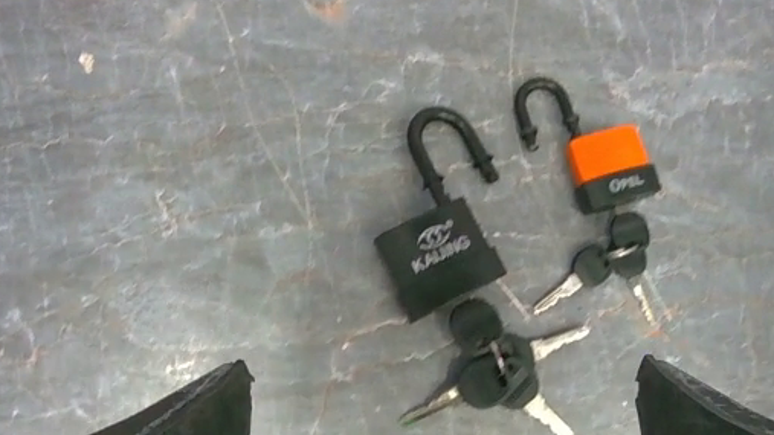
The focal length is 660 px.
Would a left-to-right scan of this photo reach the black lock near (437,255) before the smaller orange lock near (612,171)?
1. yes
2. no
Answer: 1. yes
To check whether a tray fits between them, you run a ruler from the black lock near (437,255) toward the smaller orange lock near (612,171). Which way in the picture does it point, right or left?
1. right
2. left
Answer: 1. right
